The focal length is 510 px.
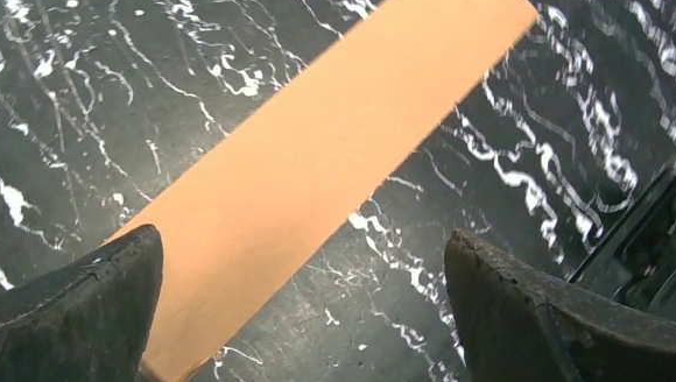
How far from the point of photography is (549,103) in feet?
1.655

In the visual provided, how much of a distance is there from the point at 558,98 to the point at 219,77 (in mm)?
333

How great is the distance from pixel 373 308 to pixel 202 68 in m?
0.236

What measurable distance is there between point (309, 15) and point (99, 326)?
1.226 ft

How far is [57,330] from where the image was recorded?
86mm

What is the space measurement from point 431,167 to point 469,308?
1.064ft

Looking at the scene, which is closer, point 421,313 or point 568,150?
point 421,313

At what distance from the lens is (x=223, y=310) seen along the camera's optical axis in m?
0.198

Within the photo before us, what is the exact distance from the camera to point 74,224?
345mm

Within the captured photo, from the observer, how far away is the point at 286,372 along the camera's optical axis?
0.381 metres

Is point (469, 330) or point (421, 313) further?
point (421, 313)

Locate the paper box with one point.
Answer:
(338, 125)

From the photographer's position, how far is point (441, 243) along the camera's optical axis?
1.446 feet

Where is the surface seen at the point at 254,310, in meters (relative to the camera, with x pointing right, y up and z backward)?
(-0.034, -0.048, -0.201)

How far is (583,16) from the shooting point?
53.7 cm

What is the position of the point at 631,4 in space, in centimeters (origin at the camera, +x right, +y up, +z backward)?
(32.3, 20.7, -56.4)

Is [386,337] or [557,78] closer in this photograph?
[386,337]

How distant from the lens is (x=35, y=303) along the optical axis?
0.280 feet
